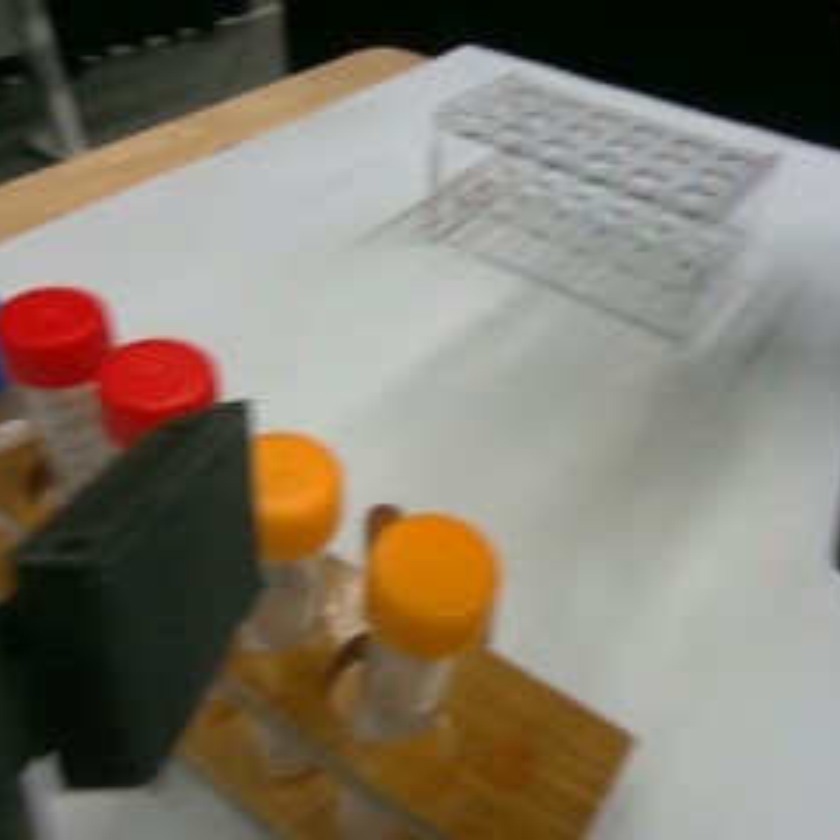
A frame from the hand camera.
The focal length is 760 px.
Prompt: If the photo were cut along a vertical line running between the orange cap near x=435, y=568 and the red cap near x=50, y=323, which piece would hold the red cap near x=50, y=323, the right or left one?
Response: left

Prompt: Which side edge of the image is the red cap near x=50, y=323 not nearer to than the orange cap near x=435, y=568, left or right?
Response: right

